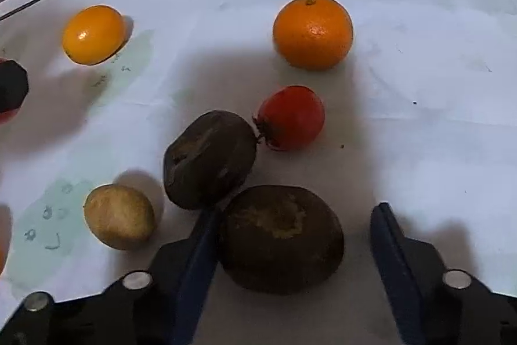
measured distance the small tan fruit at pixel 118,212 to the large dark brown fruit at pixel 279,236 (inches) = 2.4
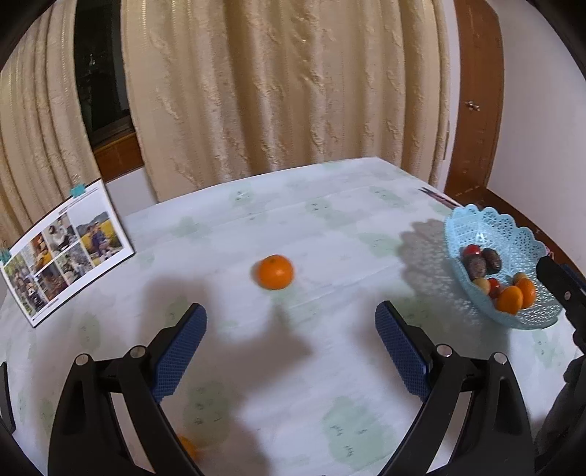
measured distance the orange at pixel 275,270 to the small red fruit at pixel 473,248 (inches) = 10.1
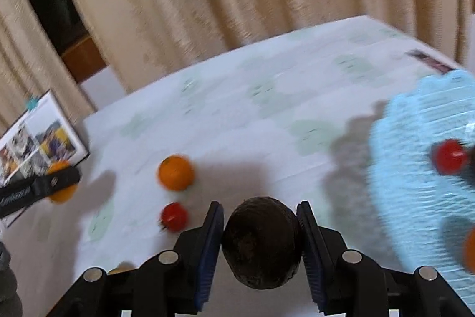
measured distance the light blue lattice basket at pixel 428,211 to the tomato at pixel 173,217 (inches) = 8.2
